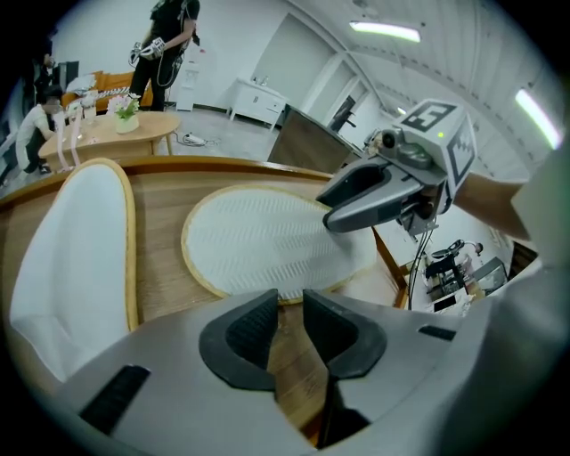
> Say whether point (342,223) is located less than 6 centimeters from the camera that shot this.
no
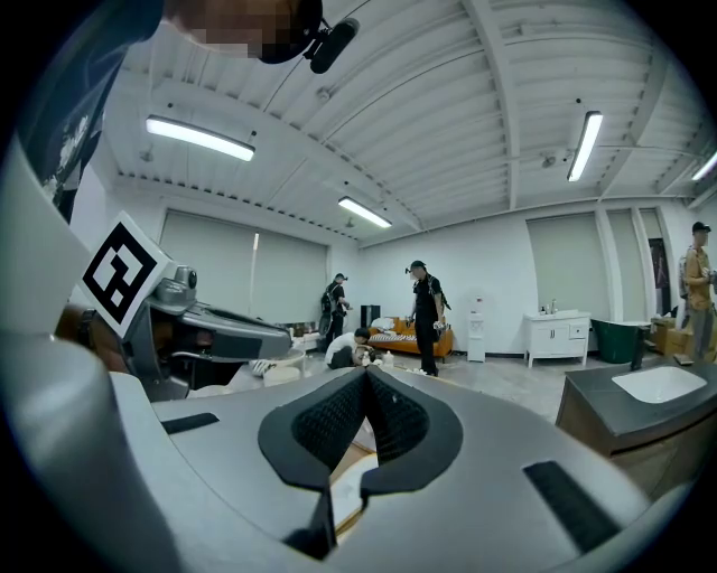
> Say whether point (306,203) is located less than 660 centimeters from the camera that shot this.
yes
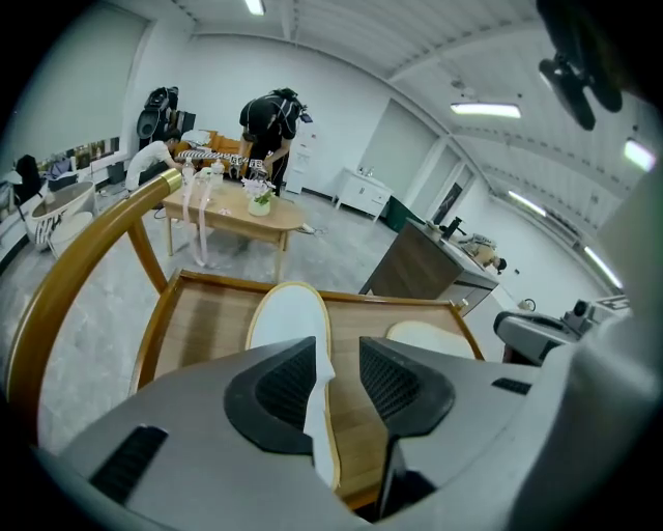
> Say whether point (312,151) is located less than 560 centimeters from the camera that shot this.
yes
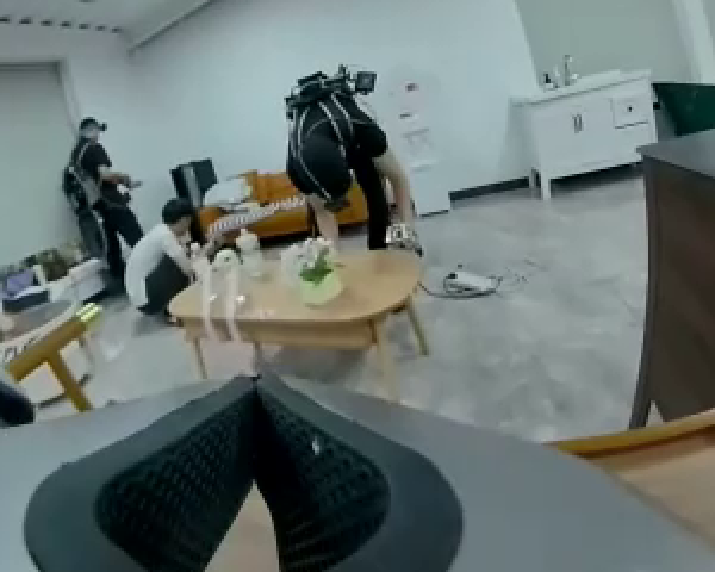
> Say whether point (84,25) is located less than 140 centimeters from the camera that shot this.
no
